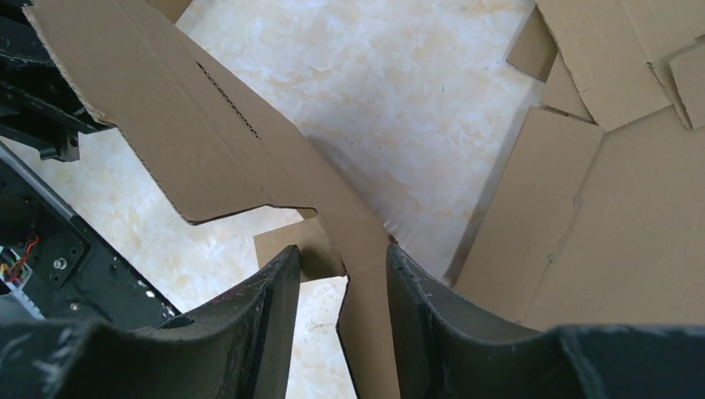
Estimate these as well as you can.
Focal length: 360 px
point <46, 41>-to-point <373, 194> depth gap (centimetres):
26.2
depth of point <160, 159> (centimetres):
10.2
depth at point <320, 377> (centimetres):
36.5
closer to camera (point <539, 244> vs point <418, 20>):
point <539, 244>
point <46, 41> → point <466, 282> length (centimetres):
30.1
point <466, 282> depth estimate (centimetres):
30.8
